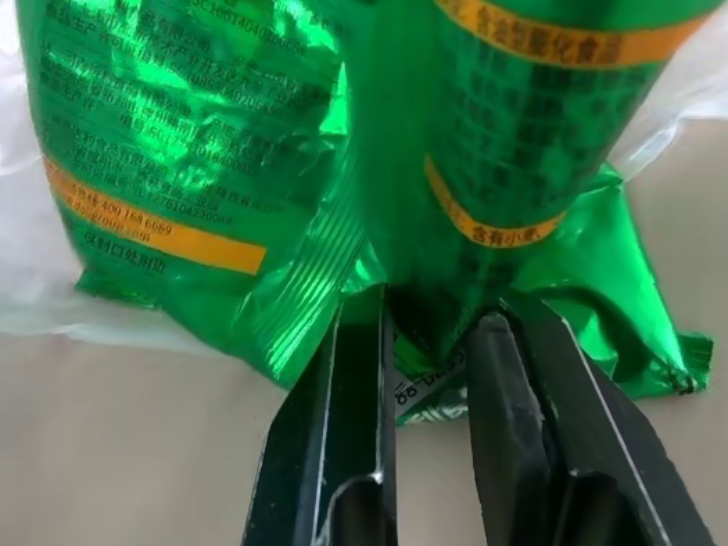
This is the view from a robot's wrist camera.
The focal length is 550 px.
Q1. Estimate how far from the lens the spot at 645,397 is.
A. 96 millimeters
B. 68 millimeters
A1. A

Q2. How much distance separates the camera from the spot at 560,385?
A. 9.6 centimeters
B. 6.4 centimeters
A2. B

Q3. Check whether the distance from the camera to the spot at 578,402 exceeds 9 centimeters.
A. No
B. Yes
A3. A

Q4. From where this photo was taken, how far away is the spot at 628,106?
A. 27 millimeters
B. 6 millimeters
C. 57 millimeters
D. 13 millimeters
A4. C

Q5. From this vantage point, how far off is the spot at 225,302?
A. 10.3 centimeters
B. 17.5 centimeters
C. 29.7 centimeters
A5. A

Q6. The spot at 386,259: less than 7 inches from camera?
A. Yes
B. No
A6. A

